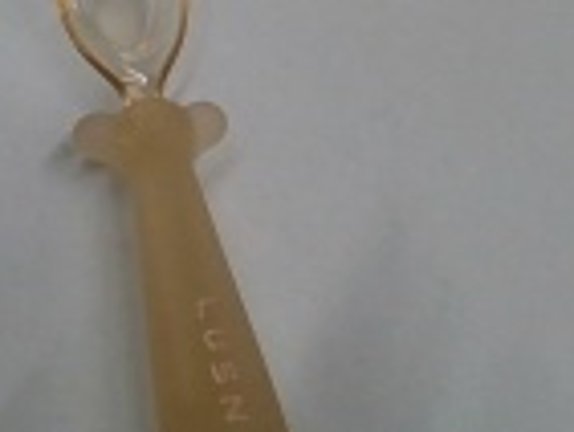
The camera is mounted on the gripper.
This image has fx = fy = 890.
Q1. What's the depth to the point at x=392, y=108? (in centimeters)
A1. Approx. 18.8 cm

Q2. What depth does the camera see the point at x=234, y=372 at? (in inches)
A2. Approx. 4.9 in

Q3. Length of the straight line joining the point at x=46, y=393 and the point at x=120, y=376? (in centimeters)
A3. Approx. 1.2 cm

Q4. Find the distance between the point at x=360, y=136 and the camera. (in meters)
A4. Approx. 0.181 m

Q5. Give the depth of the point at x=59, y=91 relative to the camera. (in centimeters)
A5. Approx. 16.6 cm

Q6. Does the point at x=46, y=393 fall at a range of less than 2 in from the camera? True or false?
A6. False

